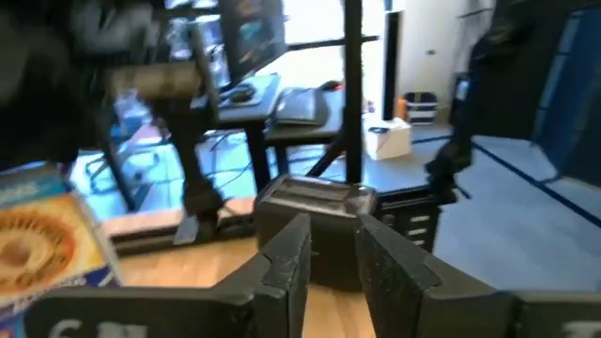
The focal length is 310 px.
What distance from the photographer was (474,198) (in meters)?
2.206

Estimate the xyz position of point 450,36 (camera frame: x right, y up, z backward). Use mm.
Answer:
(1560, 1446, -3198)

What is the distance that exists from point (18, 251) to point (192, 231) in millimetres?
339

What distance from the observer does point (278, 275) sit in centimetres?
6.3

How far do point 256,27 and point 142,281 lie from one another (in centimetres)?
88.1

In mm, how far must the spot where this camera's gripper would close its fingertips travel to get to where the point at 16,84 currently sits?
142

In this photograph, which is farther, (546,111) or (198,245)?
(546,111)

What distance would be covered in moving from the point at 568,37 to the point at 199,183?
122.99 inches

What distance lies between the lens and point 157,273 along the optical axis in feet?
2.217

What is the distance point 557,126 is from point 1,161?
3.293 meters

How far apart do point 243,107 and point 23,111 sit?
1.067 meters

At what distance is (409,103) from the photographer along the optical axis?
11.184 feet

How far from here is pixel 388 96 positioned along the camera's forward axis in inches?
112.13

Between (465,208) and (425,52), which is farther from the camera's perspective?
(425,52)

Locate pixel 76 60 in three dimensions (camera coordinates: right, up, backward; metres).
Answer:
(-0.106, 0.052, -0.141)

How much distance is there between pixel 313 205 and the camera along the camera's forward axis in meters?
0.550

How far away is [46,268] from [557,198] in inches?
109.00

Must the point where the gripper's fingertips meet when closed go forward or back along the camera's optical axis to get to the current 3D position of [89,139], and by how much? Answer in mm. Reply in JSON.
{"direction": "forward", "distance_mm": 40}

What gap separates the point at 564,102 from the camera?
95.47 inches

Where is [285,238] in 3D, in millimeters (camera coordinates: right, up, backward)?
(-5, -18, -83)

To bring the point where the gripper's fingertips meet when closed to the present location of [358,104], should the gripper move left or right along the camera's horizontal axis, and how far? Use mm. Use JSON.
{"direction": "right", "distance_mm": 99}

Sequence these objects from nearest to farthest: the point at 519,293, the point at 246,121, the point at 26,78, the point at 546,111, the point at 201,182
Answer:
1. the point at 519,293
2. the point at 26,78
3. the point at 201,182
4. the point at 246,121
5. the point at 546,111

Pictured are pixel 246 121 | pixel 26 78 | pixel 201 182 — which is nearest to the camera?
pixel 26 78

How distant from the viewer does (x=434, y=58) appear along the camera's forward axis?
3.291 meters

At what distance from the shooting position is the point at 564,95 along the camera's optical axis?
2430 millimetres

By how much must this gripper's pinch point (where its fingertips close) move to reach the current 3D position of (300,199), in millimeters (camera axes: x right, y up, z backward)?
(-15, -32, -461)

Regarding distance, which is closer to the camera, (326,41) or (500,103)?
(500,103)
